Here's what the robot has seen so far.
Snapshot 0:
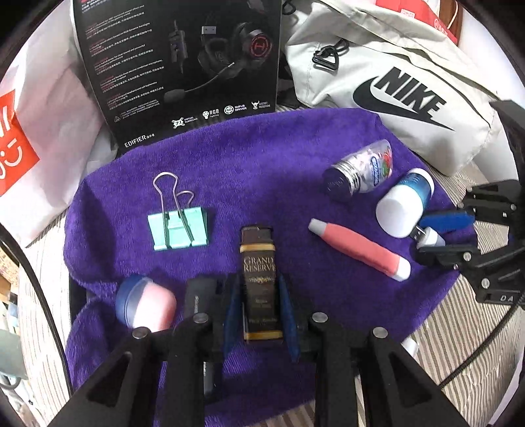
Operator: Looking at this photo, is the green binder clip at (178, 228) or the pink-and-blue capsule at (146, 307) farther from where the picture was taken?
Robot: the green binder clip
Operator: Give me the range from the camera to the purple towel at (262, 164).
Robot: 0.180m
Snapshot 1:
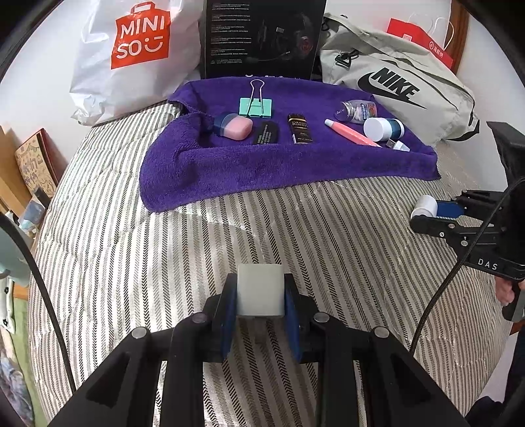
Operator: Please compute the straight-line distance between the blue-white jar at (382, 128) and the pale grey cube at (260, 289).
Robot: 0.258m
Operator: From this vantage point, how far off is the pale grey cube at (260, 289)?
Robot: 0.102m
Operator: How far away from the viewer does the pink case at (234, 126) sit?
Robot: 0.190m
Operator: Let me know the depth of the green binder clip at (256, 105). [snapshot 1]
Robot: 0.227m
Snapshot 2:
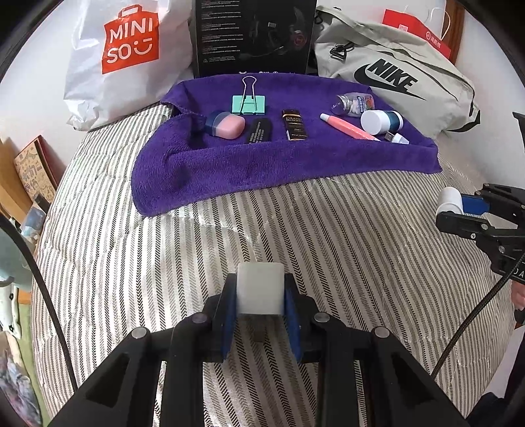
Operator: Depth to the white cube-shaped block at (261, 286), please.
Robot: 0.102m
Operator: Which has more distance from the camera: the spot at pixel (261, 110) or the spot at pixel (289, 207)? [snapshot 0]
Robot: the spot at pixel (261, 110)
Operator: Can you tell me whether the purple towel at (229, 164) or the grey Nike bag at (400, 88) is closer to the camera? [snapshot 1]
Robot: the purple towel
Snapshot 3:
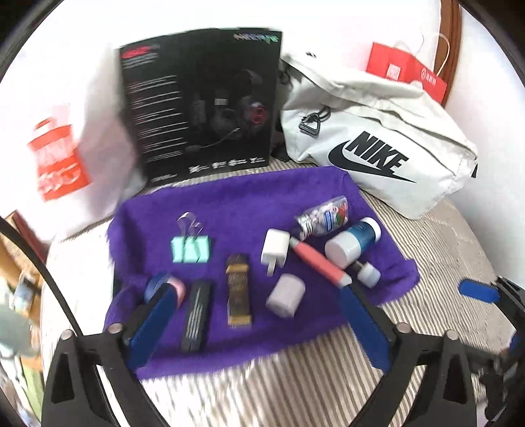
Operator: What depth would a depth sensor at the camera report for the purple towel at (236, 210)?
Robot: 0.269m
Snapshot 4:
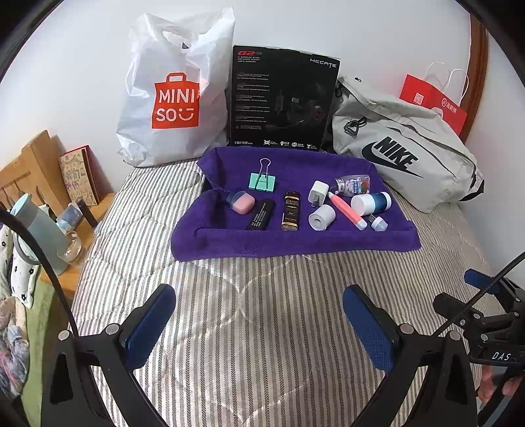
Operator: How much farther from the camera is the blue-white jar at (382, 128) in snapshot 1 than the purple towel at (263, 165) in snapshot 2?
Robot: 0.059m
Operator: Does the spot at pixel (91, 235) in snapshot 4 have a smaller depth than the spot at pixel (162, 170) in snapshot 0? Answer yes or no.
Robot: no
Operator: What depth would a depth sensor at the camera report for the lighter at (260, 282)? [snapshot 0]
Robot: 0.118m
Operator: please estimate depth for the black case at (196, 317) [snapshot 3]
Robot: 0.174m
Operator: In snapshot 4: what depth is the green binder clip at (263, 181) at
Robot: 0.331m
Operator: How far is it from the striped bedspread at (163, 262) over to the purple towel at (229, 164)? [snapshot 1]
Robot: 0.088m
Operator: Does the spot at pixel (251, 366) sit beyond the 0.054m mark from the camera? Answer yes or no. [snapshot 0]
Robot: yes
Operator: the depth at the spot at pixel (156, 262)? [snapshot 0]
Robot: 0.133m
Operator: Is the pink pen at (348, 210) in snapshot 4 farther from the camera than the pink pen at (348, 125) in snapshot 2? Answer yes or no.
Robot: yes
